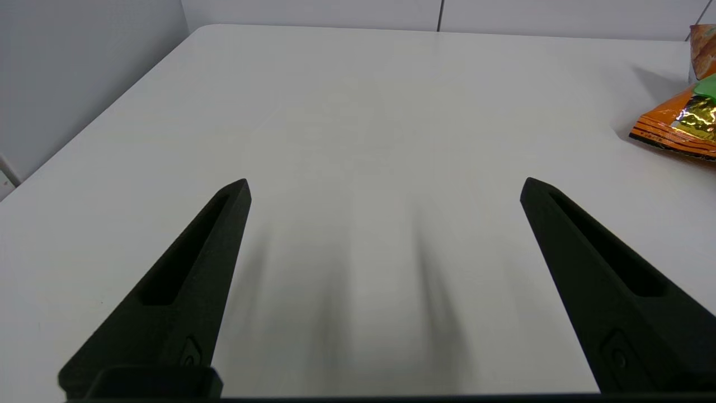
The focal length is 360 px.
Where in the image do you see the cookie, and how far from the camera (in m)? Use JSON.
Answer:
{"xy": [679, 115], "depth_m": 0.319}

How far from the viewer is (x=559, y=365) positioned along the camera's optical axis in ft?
0.591

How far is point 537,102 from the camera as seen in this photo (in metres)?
0.404

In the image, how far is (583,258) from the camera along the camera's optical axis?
0.088 metres

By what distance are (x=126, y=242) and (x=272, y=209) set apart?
9.6cm

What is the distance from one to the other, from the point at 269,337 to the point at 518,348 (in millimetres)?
130

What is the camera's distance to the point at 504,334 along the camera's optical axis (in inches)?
7.56

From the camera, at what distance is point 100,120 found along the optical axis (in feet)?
1.158

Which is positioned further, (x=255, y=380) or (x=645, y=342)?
(x=255, y=380)

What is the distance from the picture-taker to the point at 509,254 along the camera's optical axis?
23.5 centimetres

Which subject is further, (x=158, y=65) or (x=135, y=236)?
(x=158, y=65)

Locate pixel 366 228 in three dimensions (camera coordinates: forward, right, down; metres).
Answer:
(0.250, 0.002, 0.015)

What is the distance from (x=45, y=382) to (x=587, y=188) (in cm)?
36.6

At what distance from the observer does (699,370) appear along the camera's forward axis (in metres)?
0.061

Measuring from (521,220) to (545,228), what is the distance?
0.540ft

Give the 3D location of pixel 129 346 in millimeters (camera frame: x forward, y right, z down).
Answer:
(63, -41, 25)

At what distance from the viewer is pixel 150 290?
0.076m

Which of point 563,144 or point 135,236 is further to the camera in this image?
point 563,144
